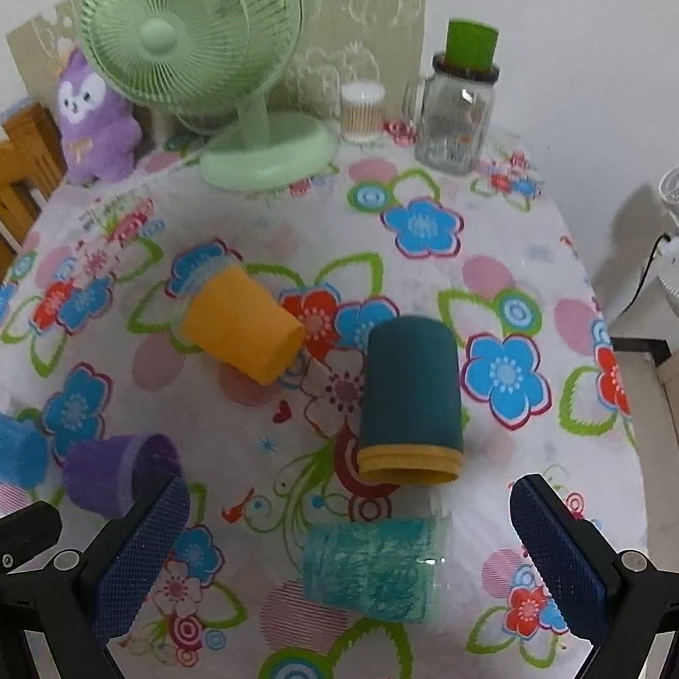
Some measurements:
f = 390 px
depth check: moving the teal glittery cup at (x=371, y=566) to the small white container at (x=362, y=112), does it go closer to the camera or farther from it?
Answer: Farther.
With the gripper camera fixed, should the purple plush toy be shifted right or left to centre it horizontally?
Answer: Right.
Is the purple plush toy positioned nearer to the camera than the dark teal cup at (x=412, y=403), or farther away from it? Answer with closer or farther.
Answer: Farther.
The location of the green lid at (x=472, y=44): how do I move the green desk fan at (x=201, y=49) there, using the camera's left/right, up/down and forward/back?
Answer: Right: 0.237 metres, up: 0.069 metres, forward: 0.058 metres.
So in this shot, is the purple plush toy right or left of the small white container at (x=362, y=112)?
Answer: Left.
